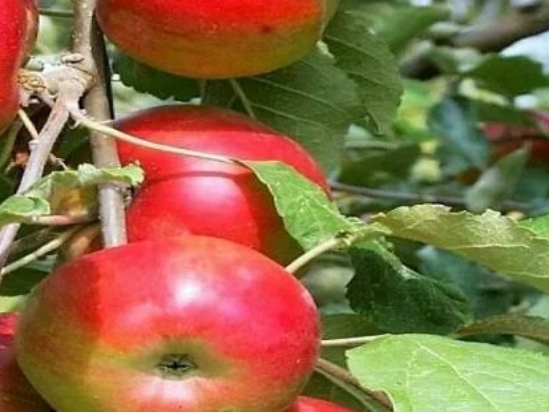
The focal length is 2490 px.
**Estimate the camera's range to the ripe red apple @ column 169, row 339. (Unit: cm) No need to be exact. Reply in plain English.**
The distance from the camera to the ripe red apple @ column 169, row 339 is 66 centimetres.

